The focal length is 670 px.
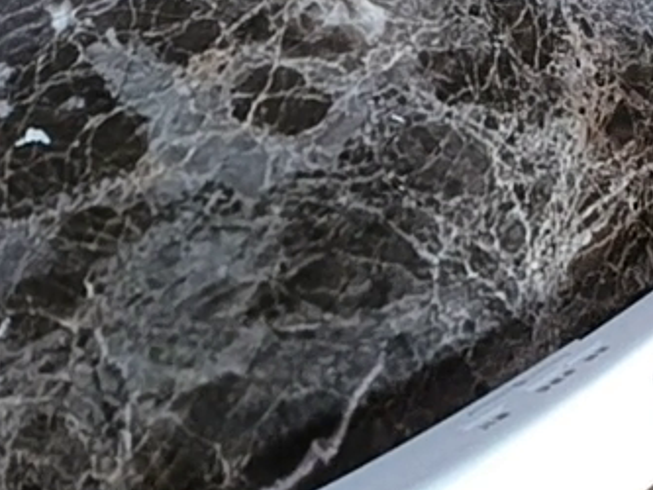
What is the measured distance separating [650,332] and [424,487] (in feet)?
0.187

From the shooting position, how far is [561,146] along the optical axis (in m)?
0.152

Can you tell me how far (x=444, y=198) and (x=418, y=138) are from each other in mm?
14

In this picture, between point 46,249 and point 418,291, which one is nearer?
point 46,249

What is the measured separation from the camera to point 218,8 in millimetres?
129

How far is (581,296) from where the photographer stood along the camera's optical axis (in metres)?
0.148

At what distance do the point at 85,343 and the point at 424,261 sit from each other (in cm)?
6.8

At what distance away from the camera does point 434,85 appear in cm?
14.2

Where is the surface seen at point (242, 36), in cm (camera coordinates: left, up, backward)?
(1.6, 4.2, -13.0)

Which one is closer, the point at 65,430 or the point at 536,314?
the point at 65,430

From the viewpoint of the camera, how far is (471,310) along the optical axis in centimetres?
13.8

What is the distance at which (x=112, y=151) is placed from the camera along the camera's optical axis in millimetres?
118

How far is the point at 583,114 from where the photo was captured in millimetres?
155

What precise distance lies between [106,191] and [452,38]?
8.3 centimetres

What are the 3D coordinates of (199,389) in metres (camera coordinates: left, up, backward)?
(0.023, -0.026, -0.118)

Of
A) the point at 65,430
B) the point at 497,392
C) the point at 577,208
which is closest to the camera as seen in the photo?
the point at 65,430

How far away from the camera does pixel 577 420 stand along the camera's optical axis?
11.3 cm

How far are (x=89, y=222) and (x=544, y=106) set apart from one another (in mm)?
104

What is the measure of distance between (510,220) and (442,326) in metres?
0.029

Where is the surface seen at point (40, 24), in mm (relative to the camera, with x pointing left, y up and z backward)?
(54, 43, -117)

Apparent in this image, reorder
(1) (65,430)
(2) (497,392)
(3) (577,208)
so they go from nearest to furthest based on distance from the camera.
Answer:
(1) (65,430)
(2) (497,392)
(3) (577,208)

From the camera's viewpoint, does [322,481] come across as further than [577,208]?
No

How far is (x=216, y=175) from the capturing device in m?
0.124
